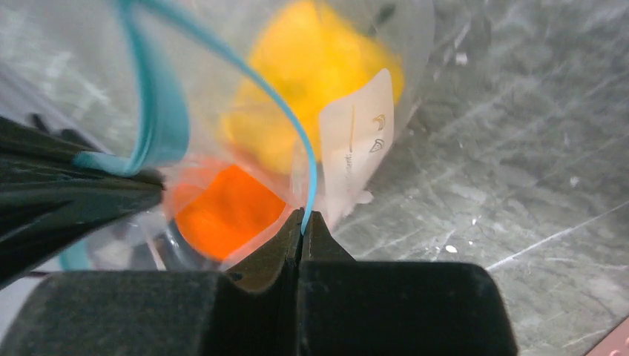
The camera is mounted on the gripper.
### How far apart, point to point, are pixel (x=454, y=85) and pixel (x=360, y=212), in inches?
4.8 in.

### Camera distance of pixel (x=454, y=85), in inches?
8.9 in.

### Which is the more distant of pixel (x=171, y=255) and pixel (x=242, y=23)?
Pixel (x=171, y=255).

### How far away from the viewer does pixel (x=360, y=212) sit, in inches?
10.8 in.

### Please compute the straight-line distance between pixel (x=242, y=23) and pixel (x=613, y=20). Give it in inches.
10.2 in.

### How far does the camera sit from pixel (x=405, y=24), in inches?
9.0 in.

### Pixel (x=460, y=90) — depth, in inches?
8.9 in.

### does the camera sit more than 13 in from pixel (x=613, y=20)
Yes or no?
No.

